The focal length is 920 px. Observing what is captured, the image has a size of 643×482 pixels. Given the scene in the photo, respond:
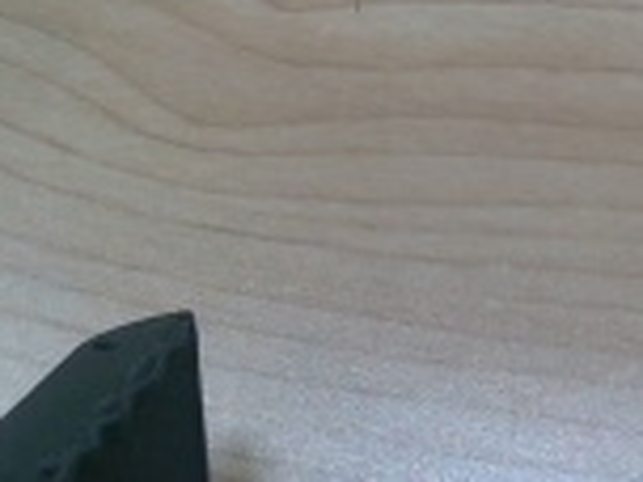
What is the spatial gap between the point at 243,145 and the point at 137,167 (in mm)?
15

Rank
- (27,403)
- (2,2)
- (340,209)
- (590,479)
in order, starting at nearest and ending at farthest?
(27,403) < (590,479) < (340,209) < (2,2)

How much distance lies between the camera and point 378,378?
11.2 centimetres

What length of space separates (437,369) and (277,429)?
0.021 m

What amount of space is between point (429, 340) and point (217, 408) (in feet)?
0.089

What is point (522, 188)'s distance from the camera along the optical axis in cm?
12.5

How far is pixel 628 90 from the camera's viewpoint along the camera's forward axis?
0.434 ft

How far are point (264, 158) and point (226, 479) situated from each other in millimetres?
47

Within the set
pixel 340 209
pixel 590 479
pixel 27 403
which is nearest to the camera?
pixel 27 403

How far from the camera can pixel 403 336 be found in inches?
4.52

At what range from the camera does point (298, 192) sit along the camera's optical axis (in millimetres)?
129

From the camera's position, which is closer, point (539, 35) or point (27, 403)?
point (27, 403)

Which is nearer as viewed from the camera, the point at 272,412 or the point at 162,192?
the point at 272,412

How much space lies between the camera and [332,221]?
0.413 feet

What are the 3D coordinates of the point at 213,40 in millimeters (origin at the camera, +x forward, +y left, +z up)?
(147, 16, 30)

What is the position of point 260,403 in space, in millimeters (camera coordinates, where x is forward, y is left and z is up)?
(112, 7, -20)

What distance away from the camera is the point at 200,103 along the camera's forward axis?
0.141m

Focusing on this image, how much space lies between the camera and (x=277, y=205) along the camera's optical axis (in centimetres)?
12.9

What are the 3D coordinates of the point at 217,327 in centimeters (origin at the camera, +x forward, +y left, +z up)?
(11.9, 1.3, -1.1)

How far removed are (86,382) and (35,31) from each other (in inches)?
3.48

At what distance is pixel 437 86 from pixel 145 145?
0.043 m

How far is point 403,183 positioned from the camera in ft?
0.420

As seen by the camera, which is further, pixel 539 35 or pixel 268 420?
pixel 539 35
